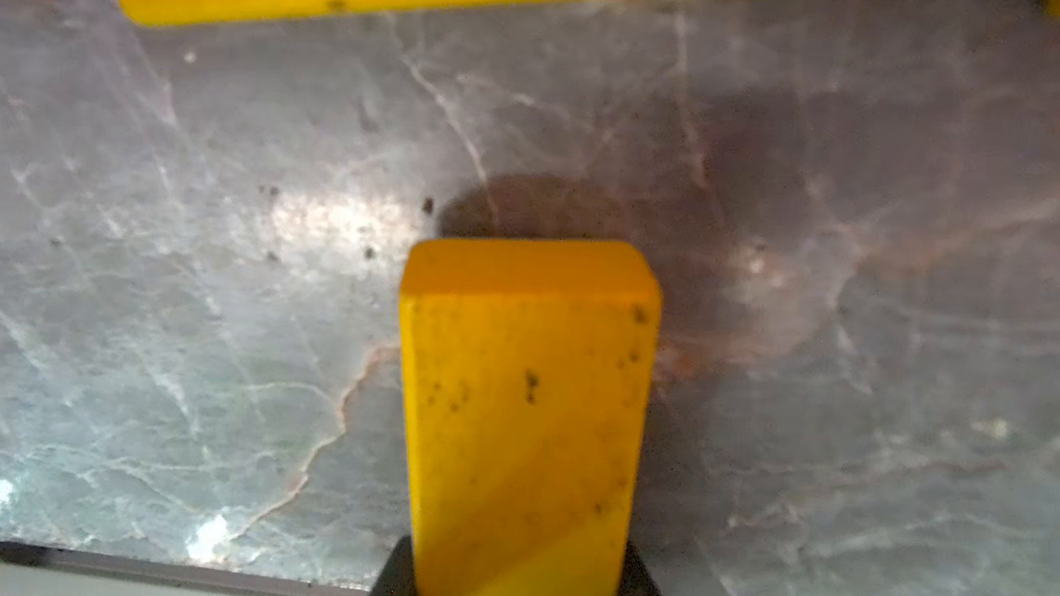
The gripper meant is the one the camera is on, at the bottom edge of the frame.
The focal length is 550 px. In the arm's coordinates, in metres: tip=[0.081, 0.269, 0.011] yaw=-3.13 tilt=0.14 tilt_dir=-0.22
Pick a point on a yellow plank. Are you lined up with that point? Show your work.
Yellow plank: at (527, 443)
Where the gripper would land: (511, 573)
Offset right in the picture ≈ 0.003 m
Offset up in the picture ≈ 0.036 m
Picture right, in the arm's axes = (cos(yaw), sin(yaw)) = (cos(-3.13), sin(-3.13)) = (-1.000, -0.012)
Picture up, in the arm's axes = (-sin(yaw), cos(yaw)) = (0.012, -1.000)
Move = offset right × picture right + offset up × picture up = 0.003 × (-1.000, -0.012) + 0.036 × (0.012, -1.000) = (-0.003, -0.036) m
Goal = tip + move = (0.081, 0.269) + (-0.003, -0.036) = (0.078, 0.233) m
Length of the move = √((-0.003)² + (-0.036)²) = 0.036 m
Lined up (within 0.02 m)? 0.036 ≥ 0.02, so no
